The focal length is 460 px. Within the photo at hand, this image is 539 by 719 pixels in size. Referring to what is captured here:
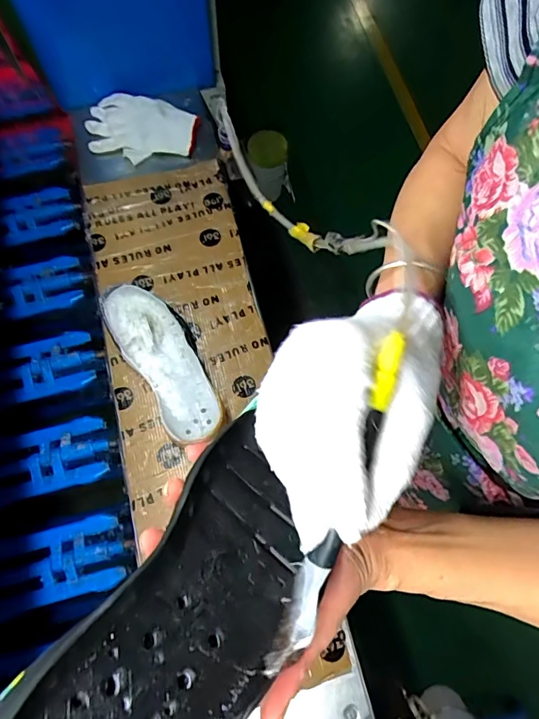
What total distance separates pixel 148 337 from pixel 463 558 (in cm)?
47.7

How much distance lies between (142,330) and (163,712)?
49.6 centimetres

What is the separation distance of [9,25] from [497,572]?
100.7 centimetres

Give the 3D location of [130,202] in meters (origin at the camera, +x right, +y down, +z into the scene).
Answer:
(-0.236, -0.267, 0.774)

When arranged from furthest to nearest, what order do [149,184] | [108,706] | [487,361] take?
[149,184] → [487,361] → [108,706]

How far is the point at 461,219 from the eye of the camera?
251 millimetres

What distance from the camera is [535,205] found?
0.200m

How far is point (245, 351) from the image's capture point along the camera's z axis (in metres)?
0.684

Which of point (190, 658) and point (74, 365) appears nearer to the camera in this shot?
point (190, 658)

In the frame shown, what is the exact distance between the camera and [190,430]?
0.611 meters

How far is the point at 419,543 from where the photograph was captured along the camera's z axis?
0.976ft

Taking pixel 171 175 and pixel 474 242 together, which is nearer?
pixel 474 242

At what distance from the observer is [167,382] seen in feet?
2.059

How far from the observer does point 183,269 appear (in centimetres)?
72.7

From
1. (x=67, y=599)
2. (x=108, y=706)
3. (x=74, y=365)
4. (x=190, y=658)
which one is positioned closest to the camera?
(x=108, y=706)

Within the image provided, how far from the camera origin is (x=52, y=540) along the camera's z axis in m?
0.628

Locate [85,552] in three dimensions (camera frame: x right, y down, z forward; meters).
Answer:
(-0.247, 0.259, 0.611)

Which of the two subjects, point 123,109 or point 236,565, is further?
point 123,109

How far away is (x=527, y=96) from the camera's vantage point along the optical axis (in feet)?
0.667

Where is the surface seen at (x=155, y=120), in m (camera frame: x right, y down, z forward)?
(-0.196, -0.411, 0.785)

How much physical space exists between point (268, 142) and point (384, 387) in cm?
77.1

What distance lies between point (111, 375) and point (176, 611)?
1.648 ft

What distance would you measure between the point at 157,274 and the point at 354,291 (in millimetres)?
732
